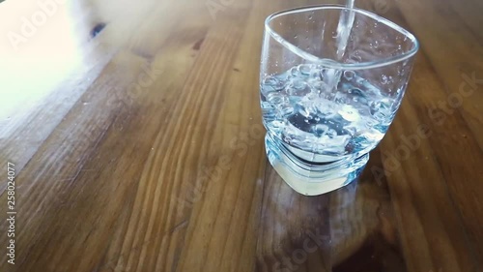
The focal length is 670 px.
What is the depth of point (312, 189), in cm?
38.3
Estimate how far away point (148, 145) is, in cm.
41.0
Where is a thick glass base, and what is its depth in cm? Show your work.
Location: (312, 170)
Edge pixels: (269, 160), (355, 178)
Apparent span = √((355 - 269)² + (178 - 160)²) = 88 px
Real span ≈ 5.1 cm
Depth = focal length × real span / apparent span = 670 × 5.1 / 88 = 38.8 cm
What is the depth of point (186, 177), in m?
0.39
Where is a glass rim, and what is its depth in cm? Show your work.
Location: (334, 63)
Edge pixels: (265, 24), (415, 51)
Apparent span = √((415 - 265)² + (51 - 24)²) = 152 px
Real span ≈ 7.7 cm
Depth = focal length × real span / apparent span = 670 × 7.7 / 152 = 33.9 cm
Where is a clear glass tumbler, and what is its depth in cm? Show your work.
Location: (329, 91)
Edge pixels: (300, 192), (353, 10)
Apparent span = √((353 - 300)² + (192 - 10)²) = 190 px
Real span ≈ 11.1 cm
Depth = focal length × real span / apparent span = 670 × 11.1 / 190 = 39.1 cm
